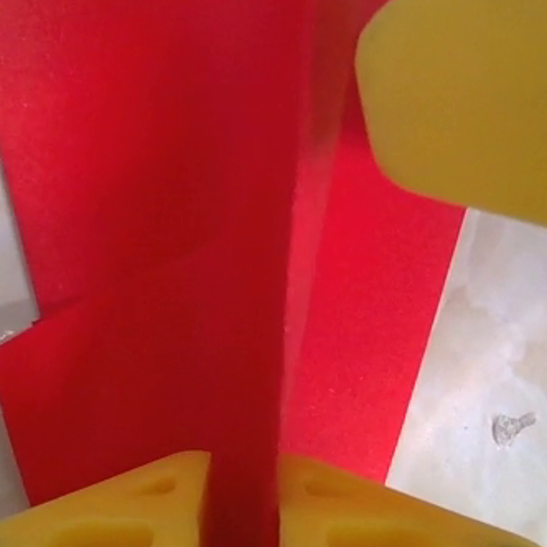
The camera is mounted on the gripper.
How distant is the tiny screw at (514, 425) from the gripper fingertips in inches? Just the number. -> 2.8
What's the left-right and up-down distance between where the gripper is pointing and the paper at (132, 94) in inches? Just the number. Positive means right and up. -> -0.7, 1.9
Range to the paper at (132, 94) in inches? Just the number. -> 4.1
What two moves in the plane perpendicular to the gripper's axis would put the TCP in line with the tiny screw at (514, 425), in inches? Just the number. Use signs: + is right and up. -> 2.3, -0.8
